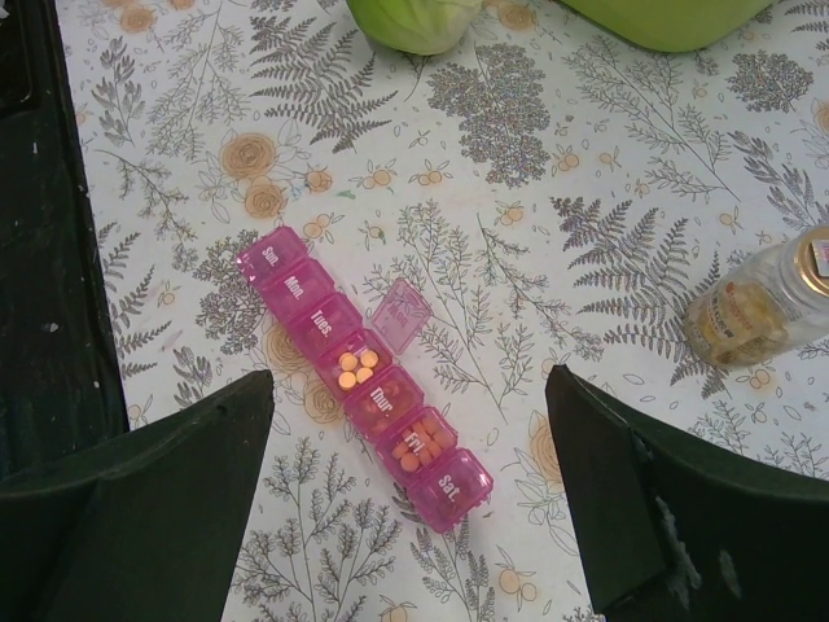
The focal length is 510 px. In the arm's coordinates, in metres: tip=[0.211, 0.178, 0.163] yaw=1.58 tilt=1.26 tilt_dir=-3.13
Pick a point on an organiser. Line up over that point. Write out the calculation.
Organiser: pixel (444, 480)
Going straight down, the gripper lands at: (416, 445)
Error right in the image ≈ 0.015 m
Error up in the image ≈ -0.017 m
Image right, in the arm's axes = (cos(yaw), sin(yaw)) = (cos(1.58), sin(1.58)) = (-0.009, 1.000)
Image up, in the arm's axes = (-sin(yaw), cos(yaw)) = (-1.000, -0.009)
Move = error right · image right + error up · image up = 0.015 · (-0.009, 1.000) + (-0.017) · (-1.000, -0.009) = (0.017, 0.015) m
New position = tip + move = (0.211, 0.178) + (0.017, 0.015) = (0.228, 0.193) m
Distance to move = √(0.017² + 0.015²) = 0.023 m
Lined up before moving (within 0.02 m)? 0.023 ≥ 0.02, so no
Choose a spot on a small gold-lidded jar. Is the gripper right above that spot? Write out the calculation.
Small gold-lidded jar: pixel (767, 307)
Going straight down, the gripper lands at: (416, 445)
Error right in the image ≈ 0.169 m
Error up in the image ≈ 0.056 m
Image right, in the arm's axes = (cos(yaw), sin(yaw)) = (cos(1.58), sin(1.58)) = (-0.009, 1.000)
Image up, in the arm's axes = (-sin(yaw), cos(yaw)) = (-1.000, -0.009)
Move = error right · image right + error up · image up = 0.169 · (-0.009, 1.000) + 0.056 · (-1.000, -0.009) = (-0.058, 0.168) m
New position = tip + move = (0.211, 0.178) + (-0.058, 0.168) = (0.153, 0.346) m
Distance to move = √((-0.058)² + 0.168²) = 0.178 m
Lined up (within 0.02 m)? 0.178 ≥ 0.02, so no
